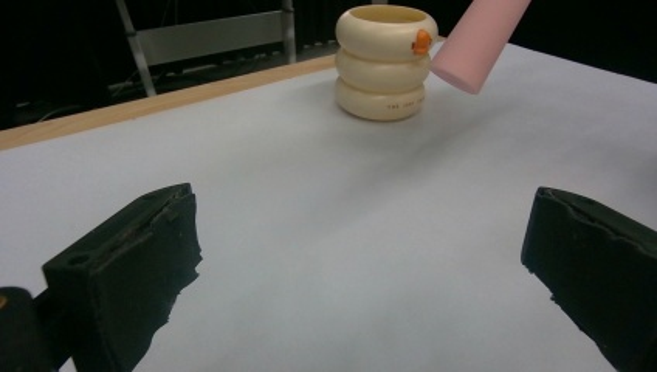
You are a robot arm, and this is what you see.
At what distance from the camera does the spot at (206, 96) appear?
460 millimeters
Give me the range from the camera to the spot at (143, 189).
275 millimeters
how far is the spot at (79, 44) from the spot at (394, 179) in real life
1616 millimeters
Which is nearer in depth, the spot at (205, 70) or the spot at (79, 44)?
the spot at (79, 44)
